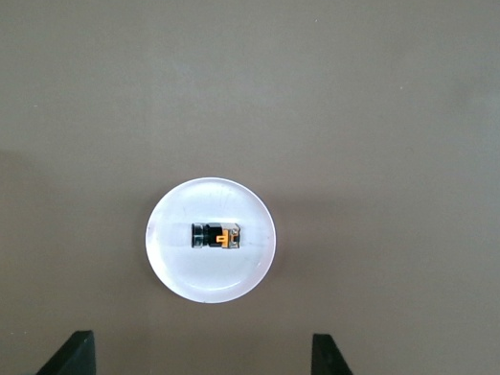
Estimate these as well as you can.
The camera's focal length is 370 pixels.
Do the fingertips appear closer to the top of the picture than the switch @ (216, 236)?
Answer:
No.
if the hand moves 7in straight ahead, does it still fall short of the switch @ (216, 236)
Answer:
Yes.
